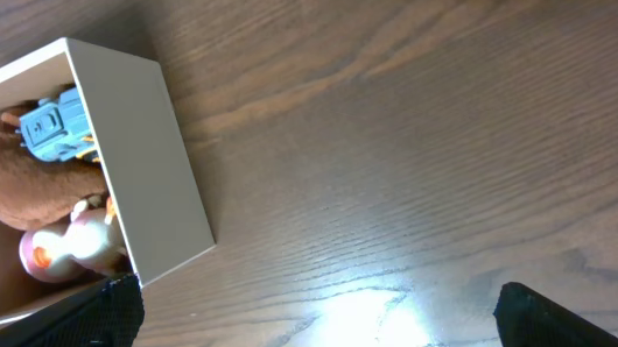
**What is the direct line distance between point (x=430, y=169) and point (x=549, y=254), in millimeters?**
110

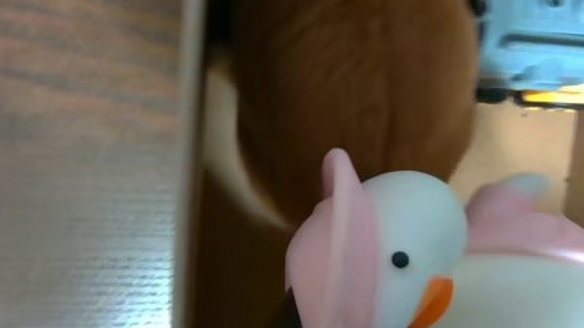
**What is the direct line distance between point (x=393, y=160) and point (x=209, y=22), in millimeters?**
103

